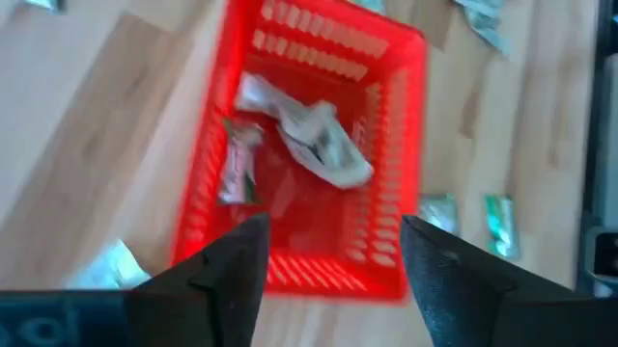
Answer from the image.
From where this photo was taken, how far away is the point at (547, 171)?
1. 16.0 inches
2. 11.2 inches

2

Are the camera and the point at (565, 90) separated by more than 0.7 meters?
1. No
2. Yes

1

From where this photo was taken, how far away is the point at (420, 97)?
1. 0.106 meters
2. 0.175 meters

2

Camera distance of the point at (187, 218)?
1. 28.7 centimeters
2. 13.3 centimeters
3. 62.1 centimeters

2

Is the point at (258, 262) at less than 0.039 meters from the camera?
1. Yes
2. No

2

